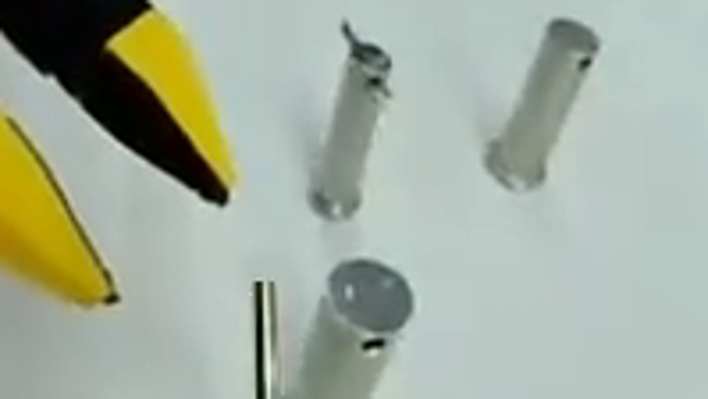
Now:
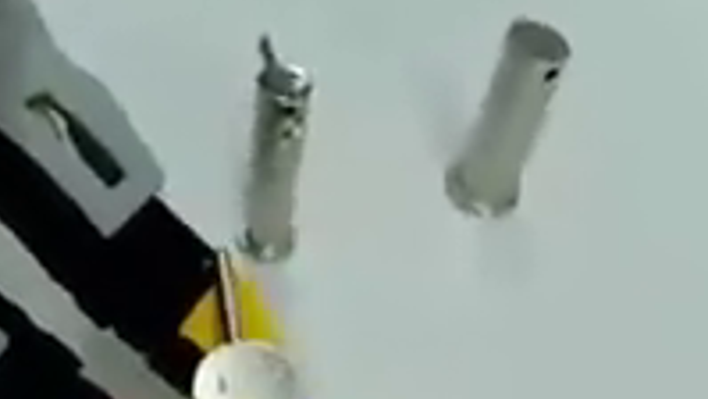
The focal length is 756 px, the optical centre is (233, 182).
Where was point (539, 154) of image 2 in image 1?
[564, 137]
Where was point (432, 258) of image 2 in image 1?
[476, 222]
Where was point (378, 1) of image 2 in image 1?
[415, 0]
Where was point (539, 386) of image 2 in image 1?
[573, 333]
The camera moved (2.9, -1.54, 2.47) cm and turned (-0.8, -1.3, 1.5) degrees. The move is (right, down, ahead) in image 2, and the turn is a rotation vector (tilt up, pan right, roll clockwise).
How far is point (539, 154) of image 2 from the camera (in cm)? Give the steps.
Same point in image 1: (564, 137)
Lens distortion: too large to triangulate
Depth by eye ≈ 26.1 cm
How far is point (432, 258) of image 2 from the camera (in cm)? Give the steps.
Same point in image 1: (476, 222)
Lens distortion: too large to triangulate
Depth by eye ≈ 22.8 cm
